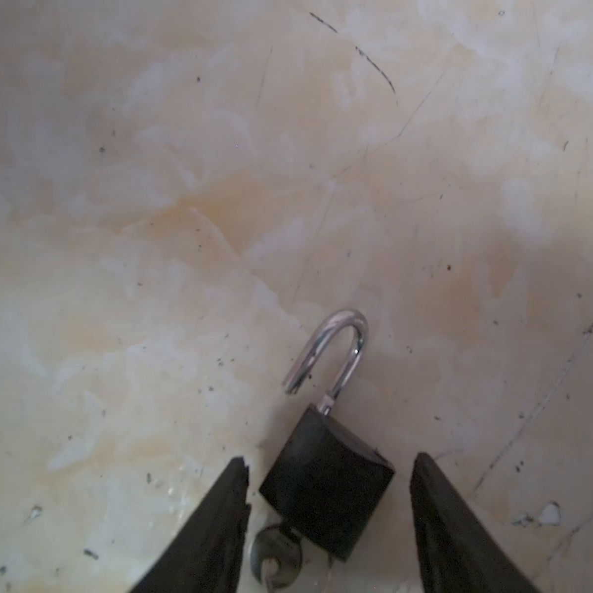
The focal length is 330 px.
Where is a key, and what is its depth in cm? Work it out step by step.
Location: (275, 551)
Edges: (250, 558), (302, 558)
Apparent span = 302 - 250 = 52 px
True span: about 1.6 cm
Depth = focal length * true span / apparent span = 330 * 1.6 / 52 = 10.2 cm
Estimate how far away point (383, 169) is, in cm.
12.3
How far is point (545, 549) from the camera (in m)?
0.10
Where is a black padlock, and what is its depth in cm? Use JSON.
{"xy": [326, 495], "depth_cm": 9.6}
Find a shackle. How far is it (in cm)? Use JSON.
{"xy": [334, 349], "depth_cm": 11.4}
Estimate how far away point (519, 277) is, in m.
0.12
